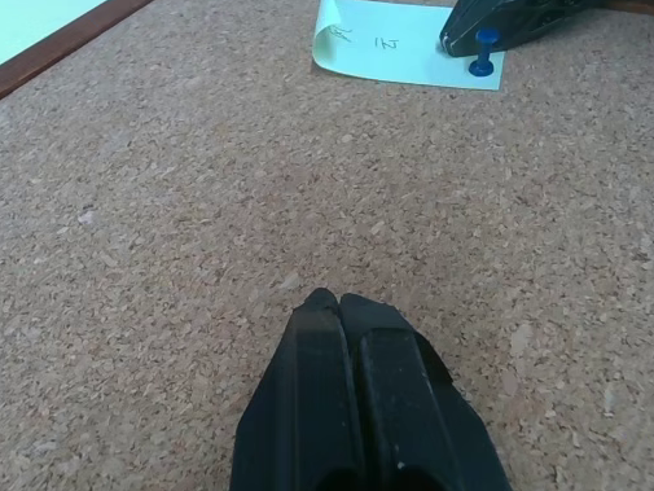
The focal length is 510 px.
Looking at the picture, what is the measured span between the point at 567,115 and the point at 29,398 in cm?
15.5

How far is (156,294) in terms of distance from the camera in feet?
0.381

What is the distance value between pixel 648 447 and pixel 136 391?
0.310 feet

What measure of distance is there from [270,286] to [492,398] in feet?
0.170

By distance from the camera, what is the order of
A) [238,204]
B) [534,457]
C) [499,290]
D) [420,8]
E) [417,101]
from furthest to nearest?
[420,8], [417,101], [238,204], [499,290], [534,457]

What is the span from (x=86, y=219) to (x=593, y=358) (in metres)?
0.124

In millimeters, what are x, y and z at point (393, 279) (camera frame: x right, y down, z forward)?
(15, 8, 115)

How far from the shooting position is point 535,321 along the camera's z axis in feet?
0.347

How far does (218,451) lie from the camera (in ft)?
0.300

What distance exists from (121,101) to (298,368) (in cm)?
13.8

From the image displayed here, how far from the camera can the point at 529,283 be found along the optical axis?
11.2cm

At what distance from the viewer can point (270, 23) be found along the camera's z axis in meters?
0.200

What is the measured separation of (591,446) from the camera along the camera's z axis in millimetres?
89

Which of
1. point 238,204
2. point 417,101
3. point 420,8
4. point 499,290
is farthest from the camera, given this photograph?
point 420,8

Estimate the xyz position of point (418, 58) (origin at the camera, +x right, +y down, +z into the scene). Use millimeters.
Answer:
(31, -62, 175)

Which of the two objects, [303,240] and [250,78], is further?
[250,78]

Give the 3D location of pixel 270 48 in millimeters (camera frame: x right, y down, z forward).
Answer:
(-21, -71, 187)

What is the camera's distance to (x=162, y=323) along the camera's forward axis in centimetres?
11.1

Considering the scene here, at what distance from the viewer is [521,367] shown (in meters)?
0.099

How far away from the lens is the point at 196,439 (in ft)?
0.306

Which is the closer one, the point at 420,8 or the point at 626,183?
the point at 626,183

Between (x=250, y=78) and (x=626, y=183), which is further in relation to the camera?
(x=250, y=78)
